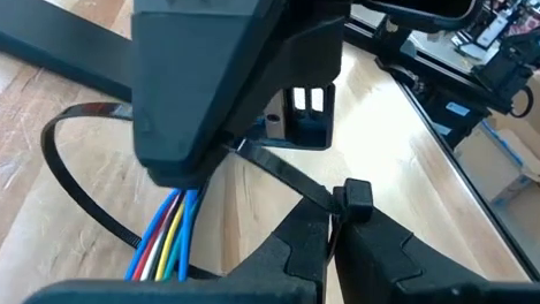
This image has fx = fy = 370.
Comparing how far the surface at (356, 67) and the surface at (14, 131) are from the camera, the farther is the surface at (356, 67).
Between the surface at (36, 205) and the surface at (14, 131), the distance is 1.6 inches.
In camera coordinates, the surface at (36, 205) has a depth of 6.0 inches.
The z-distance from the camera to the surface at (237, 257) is 6.9 inches.
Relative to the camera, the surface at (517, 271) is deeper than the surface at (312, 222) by 7.4 inches.
